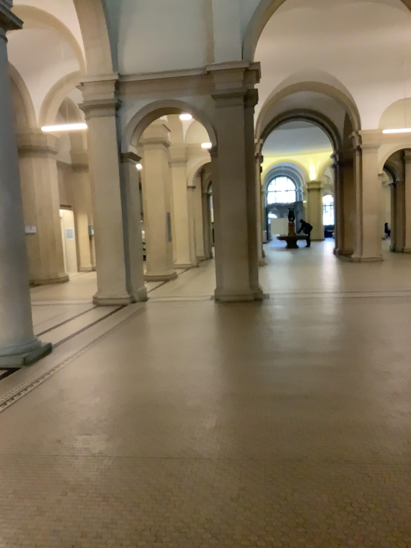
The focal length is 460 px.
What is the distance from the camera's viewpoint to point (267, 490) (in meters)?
2.67

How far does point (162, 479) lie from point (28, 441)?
3.94 feet

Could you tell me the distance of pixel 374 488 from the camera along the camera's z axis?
2.66m

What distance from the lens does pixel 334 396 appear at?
4.05m

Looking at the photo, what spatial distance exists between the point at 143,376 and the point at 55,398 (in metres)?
0.89

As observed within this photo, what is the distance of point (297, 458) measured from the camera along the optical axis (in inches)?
119

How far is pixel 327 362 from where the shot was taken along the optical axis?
195 inches

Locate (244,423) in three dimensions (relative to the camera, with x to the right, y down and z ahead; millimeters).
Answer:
(306, 1211, 3561)

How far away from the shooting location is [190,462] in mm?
3016

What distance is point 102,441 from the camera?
3357 millimetres

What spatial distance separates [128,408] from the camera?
3920mm

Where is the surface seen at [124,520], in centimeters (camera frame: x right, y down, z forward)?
(-43, 135, 246)

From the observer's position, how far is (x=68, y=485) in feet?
9.17

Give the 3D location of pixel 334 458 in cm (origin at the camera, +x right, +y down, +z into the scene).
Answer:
(85, 124, 300)
